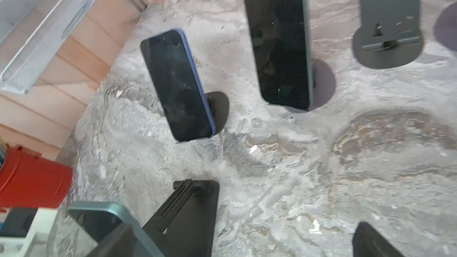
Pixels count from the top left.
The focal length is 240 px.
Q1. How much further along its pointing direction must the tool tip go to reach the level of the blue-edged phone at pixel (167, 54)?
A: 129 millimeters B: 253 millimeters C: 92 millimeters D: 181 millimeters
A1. B

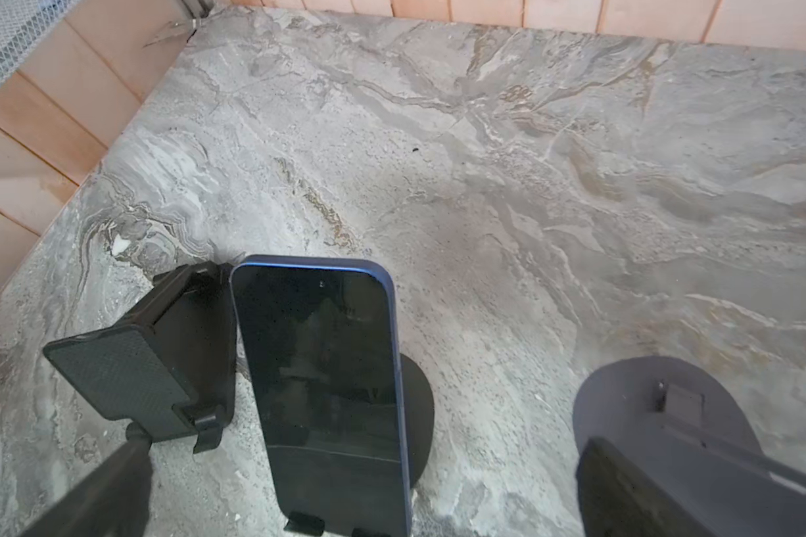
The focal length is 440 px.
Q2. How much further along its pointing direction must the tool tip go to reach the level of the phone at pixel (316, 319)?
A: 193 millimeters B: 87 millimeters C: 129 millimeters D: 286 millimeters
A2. B

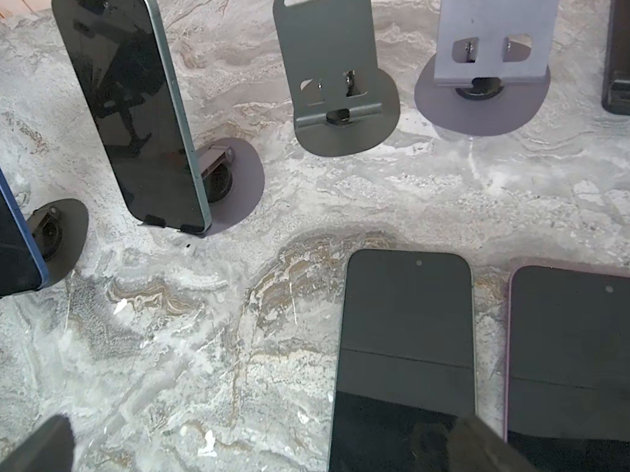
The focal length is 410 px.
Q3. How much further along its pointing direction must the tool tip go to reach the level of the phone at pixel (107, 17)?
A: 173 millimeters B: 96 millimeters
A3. A

